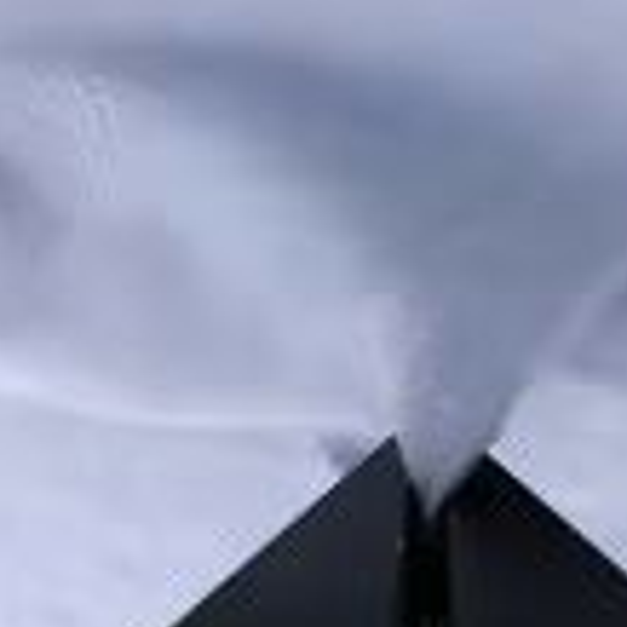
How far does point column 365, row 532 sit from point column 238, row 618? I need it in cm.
About 2.3 cm, straight-line.
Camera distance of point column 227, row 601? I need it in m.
I'd say 0.120 m.
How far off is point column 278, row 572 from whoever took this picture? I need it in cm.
Its depth is about 12.6 cm.
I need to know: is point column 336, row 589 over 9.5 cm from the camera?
Yes.
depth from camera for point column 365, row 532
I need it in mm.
Around 136 mm.
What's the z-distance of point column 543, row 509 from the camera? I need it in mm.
Roughly 142 mm from the viewpoint.
